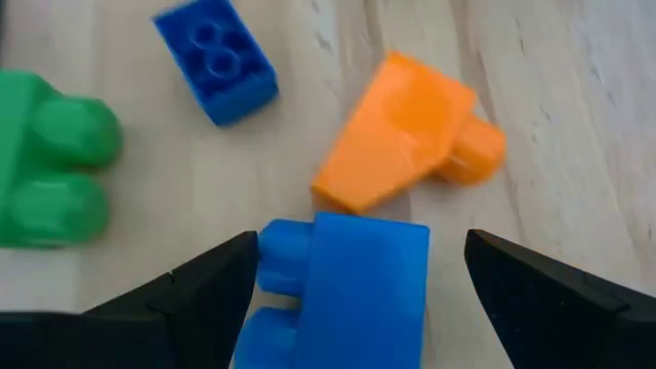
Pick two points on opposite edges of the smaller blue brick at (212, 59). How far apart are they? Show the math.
Physical size ≈ 3.2 cm
Edges: (184, 75), (252, 37)
Size in the image = √((252 − 184)² + (75 − 37)²) = 78 px
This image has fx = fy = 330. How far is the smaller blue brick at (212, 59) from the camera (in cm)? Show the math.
Distance from the camera = focal length × physical size / size in the image = 330 × 3.2 / 78 = 13.5 cm
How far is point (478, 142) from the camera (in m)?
0.124
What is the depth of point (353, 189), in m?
0.113
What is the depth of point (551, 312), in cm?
7.0
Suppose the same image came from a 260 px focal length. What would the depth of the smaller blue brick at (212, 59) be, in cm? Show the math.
Distance from the camera = focal length × physical size / size in the image = 260 × 3.2 / 78 = 10.7 cm
